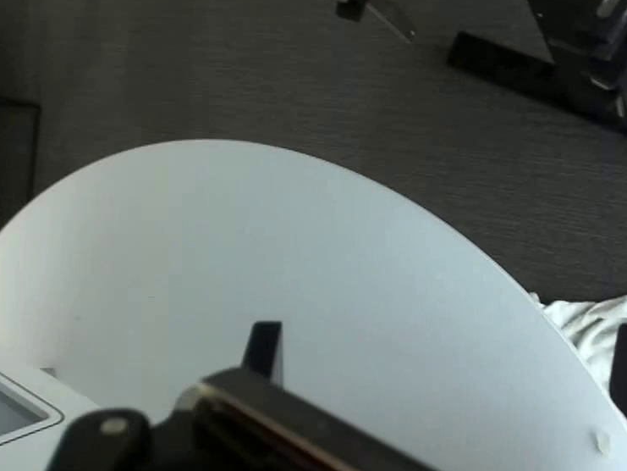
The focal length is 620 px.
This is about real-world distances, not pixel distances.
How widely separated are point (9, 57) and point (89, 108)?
40.0 centimetres

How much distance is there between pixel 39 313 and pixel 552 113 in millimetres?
954

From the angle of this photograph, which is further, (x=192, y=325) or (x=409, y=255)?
(x=192, y=325)

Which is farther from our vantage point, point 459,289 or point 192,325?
point 192,325

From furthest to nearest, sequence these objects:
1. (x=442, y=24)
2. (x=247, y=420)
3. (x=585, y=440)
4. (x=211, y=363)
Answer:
(x=442, y=24) → (x=211, y=363) → (x=585, y=440) → (x=247, y=420)

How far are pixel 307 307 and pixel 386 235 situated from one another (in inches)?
4.11

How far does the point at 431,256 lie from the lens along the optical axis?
21.07 inches

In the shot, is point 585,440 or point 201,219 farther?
point 201,219

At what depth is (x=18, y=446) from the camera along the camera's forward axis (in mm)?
524

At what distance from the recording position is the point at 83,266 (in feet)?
2.416

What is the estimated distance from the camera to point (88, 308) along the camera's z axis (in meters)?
0.730

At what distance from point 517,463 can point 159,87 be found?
1.419 metres

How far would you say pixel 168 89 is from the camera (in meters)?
1.648

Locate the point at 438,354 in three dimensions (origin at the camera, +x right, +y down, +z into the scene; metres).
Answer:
(0.108, 0.103, 0.530)

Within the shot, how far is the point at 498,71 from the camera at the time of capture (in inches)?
47.76

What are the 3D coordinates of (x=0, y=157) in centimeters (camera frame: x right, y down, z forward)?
(-97.6, -24.3, 198.4)

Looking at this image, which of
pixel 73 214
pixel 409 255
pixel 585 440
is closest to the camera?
pixel 585 440

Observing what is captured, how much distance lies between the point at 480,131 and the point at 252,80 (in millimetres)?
576

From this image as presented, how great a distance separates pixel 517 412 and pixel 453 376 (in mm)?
59

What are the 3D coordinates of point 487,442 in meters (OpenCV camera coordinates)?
(0.145, 0.172, 0.506)

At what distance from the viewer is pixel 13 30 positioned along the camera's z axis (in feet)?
6.445

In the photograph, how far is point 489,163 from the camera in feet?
4.051

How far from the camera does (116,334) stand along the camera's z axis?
708mm
